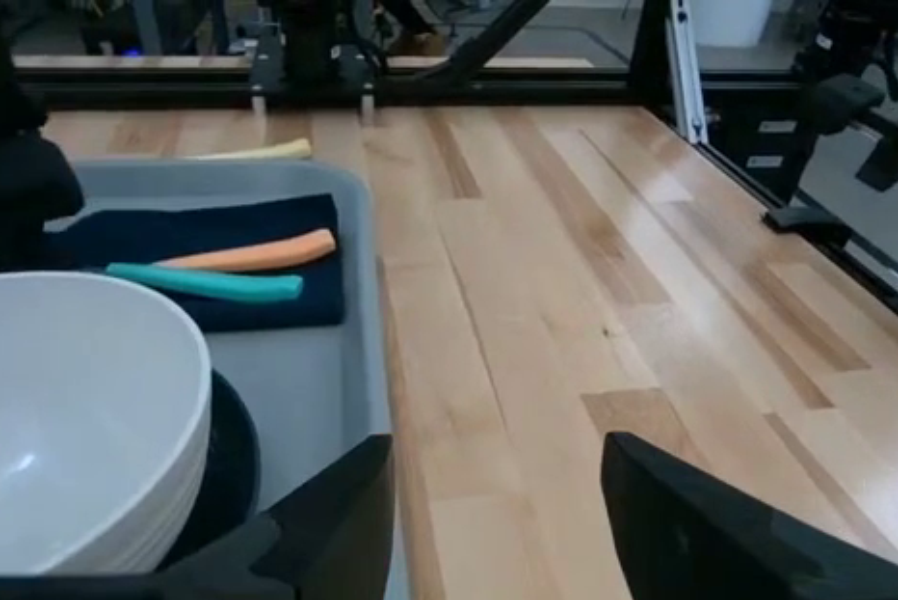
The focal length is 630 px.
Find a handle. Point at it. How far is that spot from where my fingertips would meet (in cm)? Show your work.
Where the fingertips would meet: at (507, 465), depth ≈ 11.0 cm
Handle: at (293, 251), depth ≈ 37.7 cm
Ahead = object depth - fingertip depth = 37.7 - 11.0 = 26.7 cm
Right of the fingertips ≈ -10.4 cm
Down from the fingertips ≈ -8.2 cm
Distance = sqrt(ahead^2 + right^2 + down^2) = sqrt(26.7^2 + (-10.4)^2 + (-8.2)^2) = 29.8 cm
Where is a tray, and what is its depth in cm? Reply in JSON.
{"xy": [280, 365], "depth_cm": 32.7}
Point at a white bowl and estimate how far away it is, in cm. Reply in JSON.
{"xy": [18, 382], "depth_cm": 24.1}
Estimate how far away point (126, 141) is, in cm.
54.7
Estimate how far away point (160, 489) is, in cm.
16.2
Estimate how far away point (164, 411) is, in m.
0.225
